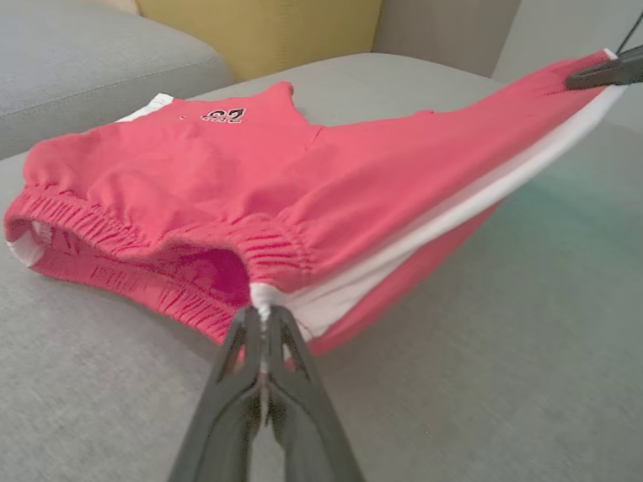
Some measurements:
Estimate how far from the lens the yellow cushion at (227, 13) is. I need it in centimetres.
Estimated at 74.1cm.
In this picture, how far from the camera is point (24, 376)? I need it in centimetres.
15.7cm, roughly.
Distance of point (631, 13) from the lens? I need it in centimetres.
Looks like 92.2cm.
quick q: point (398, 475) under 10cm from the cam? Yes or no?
No.
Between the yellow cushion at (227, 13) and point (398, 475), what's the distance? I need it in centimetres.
Roughly 78.5cm.
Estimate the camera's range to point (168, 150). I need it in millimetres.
272mm, roughly.
